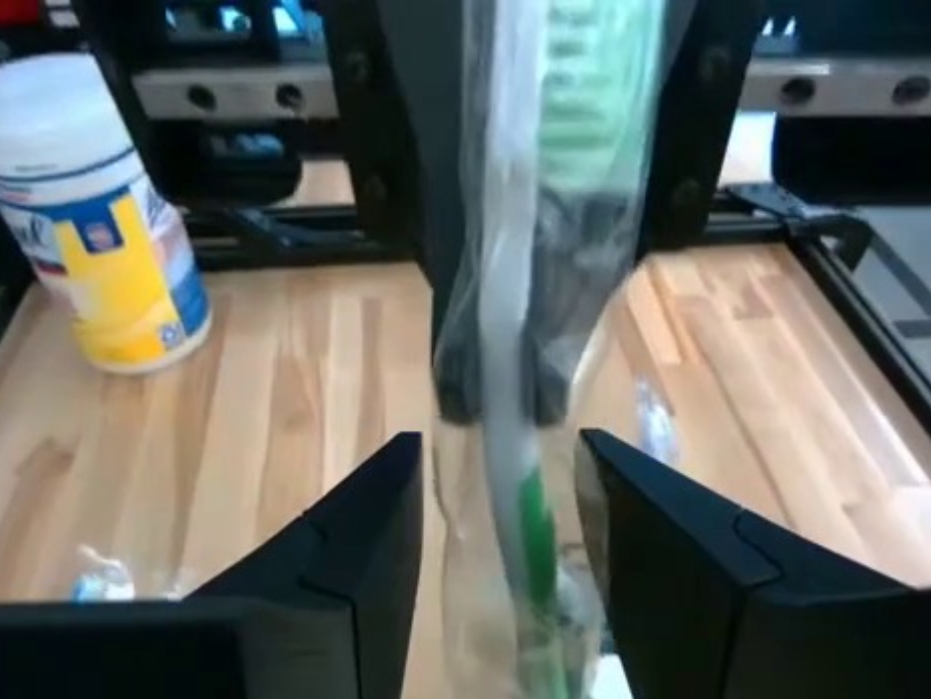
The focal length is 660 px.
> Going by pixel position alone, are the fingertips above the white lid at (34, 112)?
No.
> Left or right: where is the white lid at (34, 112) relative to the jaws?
Left.
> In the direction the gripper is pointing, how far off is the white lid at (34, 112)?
Around 11.8 in.
